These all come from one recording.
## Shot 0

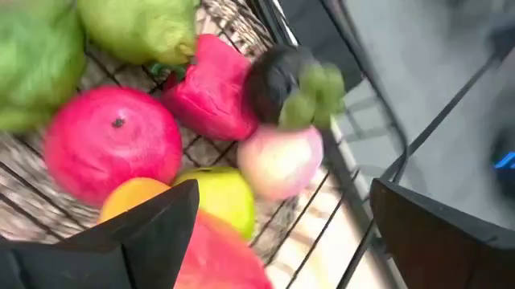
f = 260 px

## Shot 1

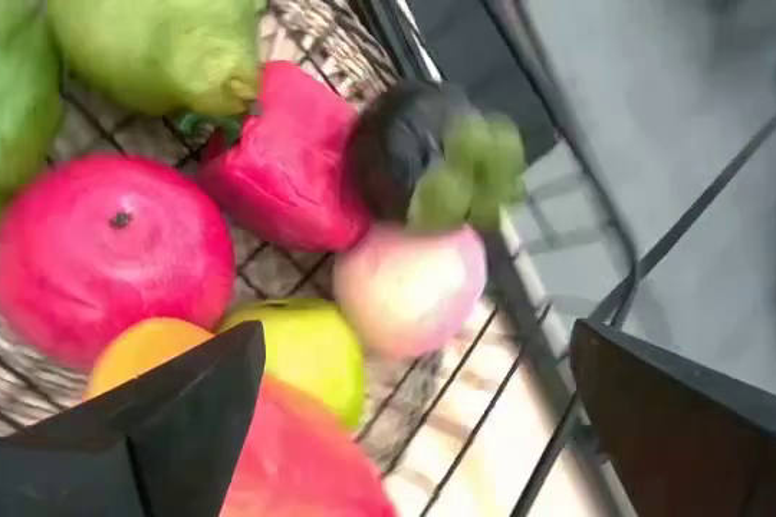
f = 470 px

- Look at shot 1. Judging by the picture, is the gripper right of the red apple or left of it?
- Right
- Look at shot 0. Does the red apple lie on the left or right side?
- Left
